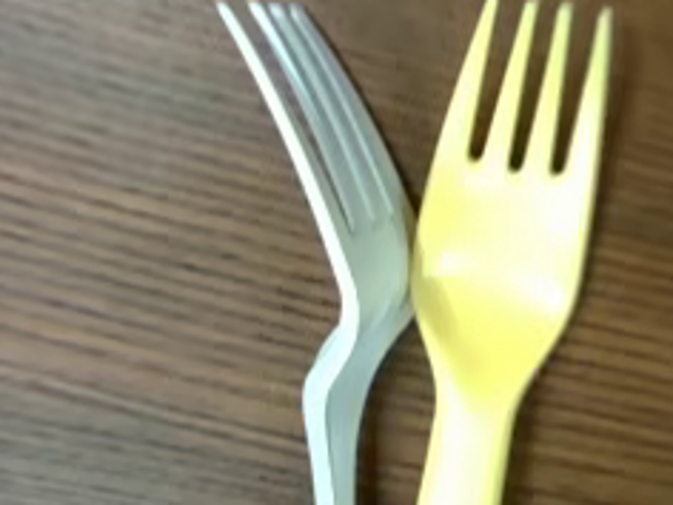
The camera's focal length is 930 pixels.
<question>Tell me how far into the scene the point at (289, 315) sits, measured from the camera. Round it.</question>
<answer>Depth: 15 centimetres.</answer>
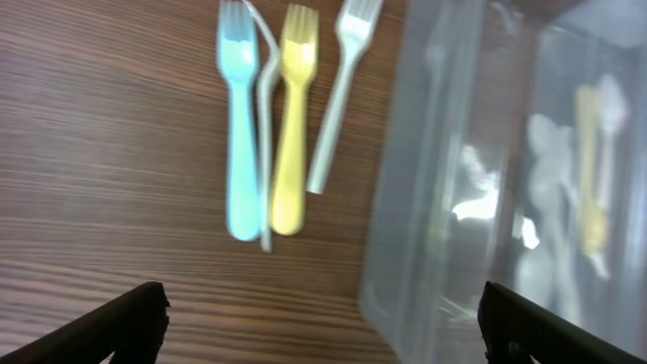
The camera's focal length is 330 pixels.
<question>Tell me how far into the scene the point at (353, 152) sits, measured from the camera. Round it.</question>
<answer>Depth: 25 centimetres.</answer>
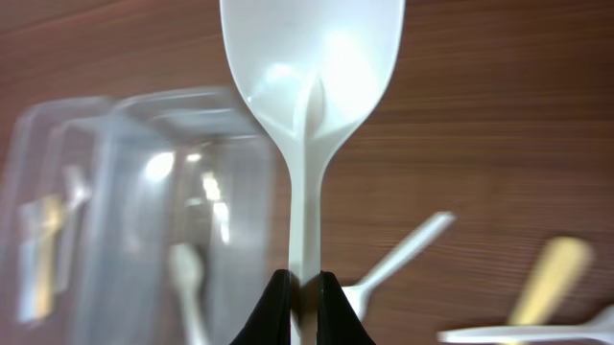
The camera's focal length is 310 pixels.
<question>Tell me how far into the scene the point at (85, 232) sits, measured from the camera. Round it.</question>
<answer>Depth: 40 centimetres.</answer>
